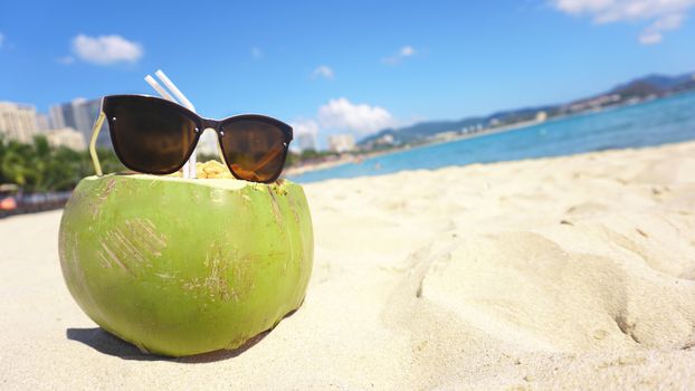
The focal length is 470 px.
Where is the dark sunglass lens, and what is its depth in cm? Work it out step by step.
Location: (150, 134)
Endpoints: (104, 106), (188, 155)
Apparent size = √((188 - 104)² + (155 - 106)²) = 97 px
True size ≈ 6.9 cm
Depth = focal length · true size / apparent size = 470 · 6.9 / 97 = 33.4 cm
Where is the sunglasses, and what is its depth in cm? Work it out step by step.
Location: (181, 133)
Endpoints: (94, 126), (286, 151)
Apparent size = √((286 - 94)² + (151 - 126)²) = 194 px
True size ≈ 14.1 cm
Depth = focal length · true size / apparent size = 470 · 14.1 / 194 = 34.2 cm
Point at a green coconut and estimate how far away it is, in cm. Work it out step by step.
Location: (187, 257)
Endpoints: (62, 255), (310, 261)
Apparent size = √((310 - 62)² + (261 - 255)²) = 248 px
True size ≈ 16.7 cm
Depth = focal length · true size / apparent size = 470 · 16.7 / 248 = 31.6 cm
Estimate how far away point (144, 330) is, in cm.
31.9
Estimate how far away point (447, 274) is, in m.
0.444
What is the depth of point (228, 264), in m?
0.315
